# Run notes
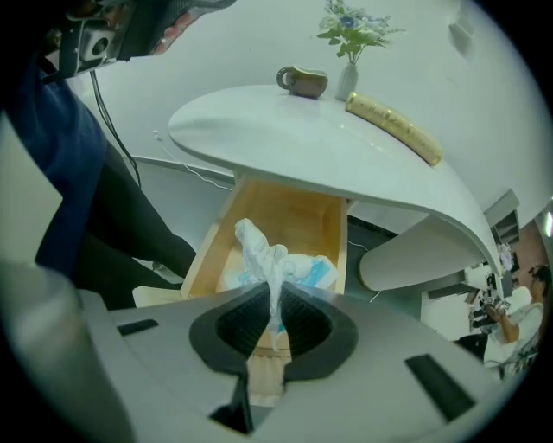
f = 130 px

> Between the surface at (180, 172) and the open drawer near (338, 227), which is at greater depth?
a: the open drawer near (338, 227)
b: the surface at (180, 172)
b
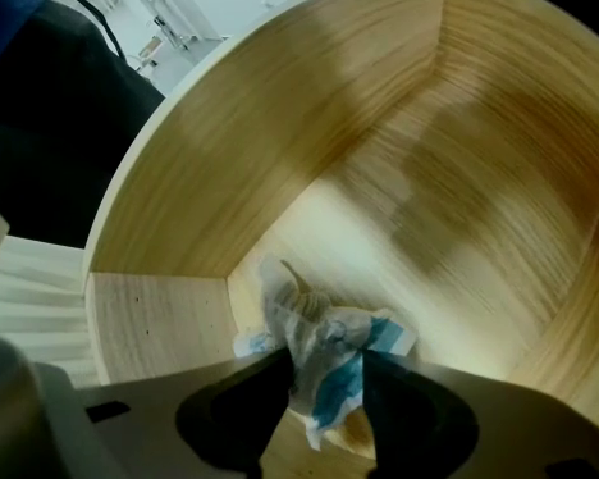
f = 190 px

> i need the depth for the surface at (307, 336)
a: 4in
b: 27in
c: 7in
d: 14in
a
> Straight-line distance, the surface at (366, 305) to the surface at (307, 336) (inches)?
2in
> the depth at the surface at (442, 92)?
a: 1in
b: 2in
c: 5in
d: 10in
c
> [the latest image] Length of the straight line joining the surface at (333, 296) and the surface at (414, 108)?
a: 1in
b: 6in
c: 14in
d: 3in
b
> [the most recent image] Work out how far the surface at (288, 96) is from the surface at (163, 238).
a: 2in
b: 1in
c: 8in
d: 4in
d
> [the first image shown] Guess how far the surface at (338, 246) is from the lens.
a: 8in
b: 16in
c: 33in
a
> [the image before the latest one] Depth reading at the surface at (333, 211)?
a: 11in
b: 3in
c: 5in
a
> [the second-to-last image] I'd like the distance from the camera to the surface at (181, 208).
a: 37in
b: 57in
a
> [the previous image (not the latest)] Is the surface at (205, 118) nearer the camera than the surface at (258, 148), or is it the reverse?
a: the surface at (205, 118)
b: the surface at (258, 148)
b
